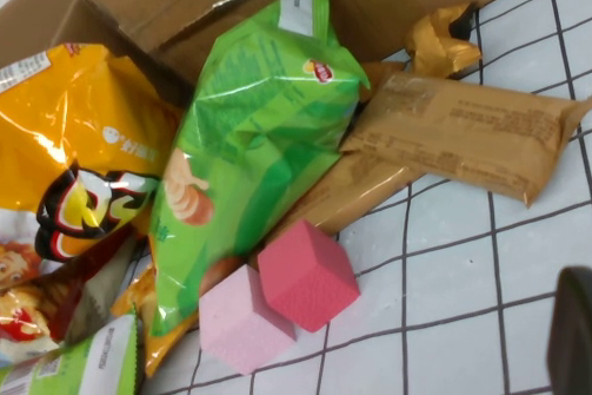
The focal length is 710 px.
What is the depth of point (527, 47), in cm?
38.0
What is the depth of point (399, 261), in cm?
34.2
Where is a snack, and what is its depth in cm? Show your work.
Pixel: (60, 138)
Endpoints: (6, 69), (82, 253)
Span in the image = sqrt((82 - 6)^2 + (253 - 69)^2) = 199 px
Actual span: about 10.3 cm
Distance = focal length * actual span / span in the image = 710 * 10.3 / 199 = 36.7 cm
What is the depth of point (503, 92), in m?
0.343
